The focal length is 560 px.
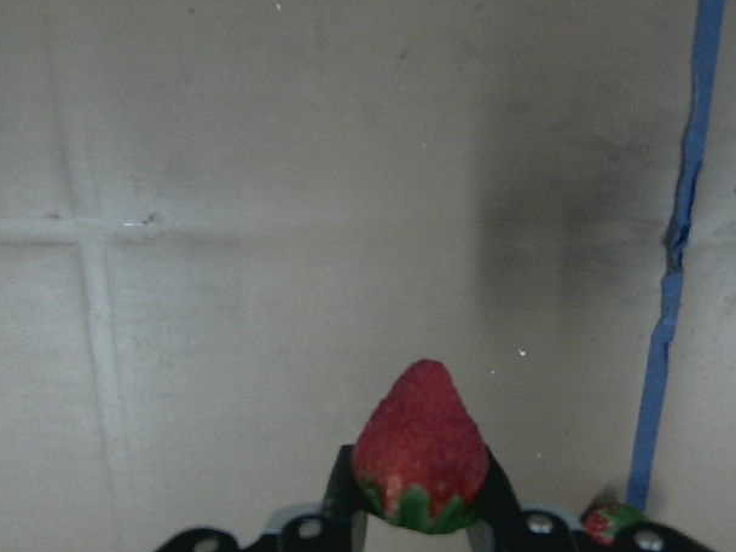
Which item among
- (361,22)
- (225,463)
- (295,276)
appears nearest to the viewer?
(361,22)

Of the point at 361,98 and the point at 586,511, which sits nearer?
the point at 361,98

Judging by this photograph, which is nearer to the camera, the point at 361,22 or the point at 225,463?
the point at 361,22

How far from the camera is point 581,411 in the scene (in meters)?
0.248

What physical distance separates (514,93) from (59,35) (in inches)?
6.54

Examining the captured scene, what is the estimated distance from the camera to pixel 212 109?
8.23 inches

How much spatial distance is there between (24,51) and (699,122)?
252 millimetres

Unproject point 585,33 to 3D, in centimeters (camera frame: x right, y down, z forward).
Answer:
(8.0, -8.9, 20.5)

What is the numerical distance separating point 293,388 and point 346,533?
5.19 inches

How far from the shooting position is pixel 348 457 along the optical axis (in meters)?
0.147

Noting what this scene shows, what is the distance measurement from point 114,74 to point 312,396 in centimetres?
14.8

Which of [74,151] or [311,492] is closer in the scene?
[74,151]

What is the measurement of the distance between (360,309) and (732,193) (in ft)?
0.513

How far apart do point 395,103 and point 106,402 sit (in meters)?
0.174

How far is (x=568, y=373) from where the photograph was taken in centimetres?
24.3

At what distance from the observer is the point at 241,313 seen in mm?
232

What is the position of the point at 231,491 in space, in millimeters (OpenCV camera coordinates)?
(-62, 98, 255)

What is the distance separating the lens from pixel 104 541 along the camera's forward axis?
10.28 inches

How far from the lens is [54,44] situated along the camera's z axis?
0.201 meters

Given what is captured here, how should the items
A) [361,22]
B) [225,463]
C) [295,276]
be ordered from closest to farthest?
[361,22], [295,276], [225,463]

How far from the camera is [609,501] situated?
0.858ft

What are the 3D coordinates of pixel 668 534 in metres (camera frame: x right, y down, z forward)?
(0.056, 0.048, 0.104)

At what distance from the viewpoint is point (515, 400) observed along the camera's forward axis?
9.68 inches
